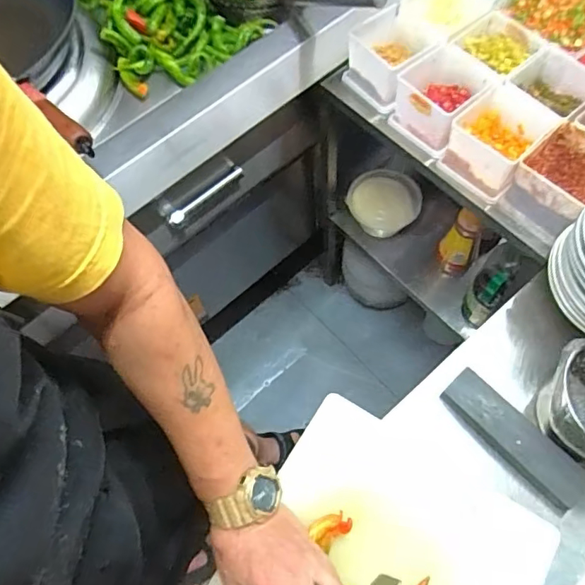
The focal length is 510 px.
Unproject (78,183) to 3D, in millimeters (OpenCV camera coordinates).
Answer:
(-136, -69, 334)

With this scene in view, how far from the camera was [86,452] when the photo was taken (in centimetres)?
40.9

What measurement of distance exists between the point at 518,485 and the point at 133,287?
0.538 metres

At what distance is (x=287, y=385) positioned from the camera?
1624 millimetres

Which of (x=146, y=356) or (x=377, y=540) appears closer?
(x=146, y=356)

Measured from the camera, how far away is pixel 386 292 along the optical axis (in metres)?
1.386

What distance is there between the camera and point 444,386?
68.1cm

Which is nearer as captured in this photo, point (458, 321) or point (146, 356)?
point (146, 356)

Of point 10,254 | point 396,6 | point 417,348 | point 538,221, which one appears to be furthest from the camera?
point 417,348

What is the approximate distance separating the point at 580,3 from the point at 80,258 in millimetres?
886

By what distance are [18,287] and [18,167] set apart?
0.089 meters

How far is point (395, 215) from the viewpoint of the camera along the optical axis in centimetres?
117.9

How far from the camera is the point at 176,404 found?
17.86 inches

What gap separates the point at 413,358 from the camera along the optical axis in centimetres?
151.5

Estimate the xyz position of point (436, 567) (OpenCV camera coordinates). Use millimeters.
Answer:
(146, 279, 506)

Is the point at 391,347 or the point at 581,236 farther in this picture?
the point at 391,347

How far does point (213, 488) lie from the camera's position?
0.478 m

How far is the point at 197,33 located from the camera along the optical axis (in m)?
0.922

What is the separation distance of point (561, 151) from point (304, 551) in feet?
2.134

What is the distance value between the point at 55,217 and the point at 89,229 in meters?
0.034

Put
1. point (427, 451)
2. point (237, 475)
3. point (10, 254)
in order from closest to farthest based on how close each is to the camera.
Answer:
1. point (10, 254)
2. point (237, 475)
3. point (427, 451)

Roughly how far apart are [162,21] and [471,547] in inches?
35.48

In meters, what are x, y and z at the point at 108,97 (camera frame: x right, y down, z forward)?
(-0.324, -0.342, 0.926)
